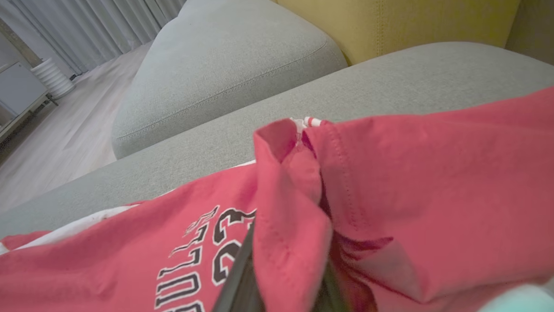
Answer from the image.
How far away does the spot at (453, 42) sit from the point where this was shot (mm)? It's 315mm away.
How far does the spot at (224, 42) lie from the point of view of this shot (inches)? Its depth is about 23.7in.
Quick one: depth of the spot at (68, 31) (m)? About 2.864m.
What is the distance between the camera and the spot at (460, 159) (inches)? It's 4.6in away.
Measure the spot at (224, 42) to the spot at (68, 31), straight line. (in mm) I'd say 3543mm.
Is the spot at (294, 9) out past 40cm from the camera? yep
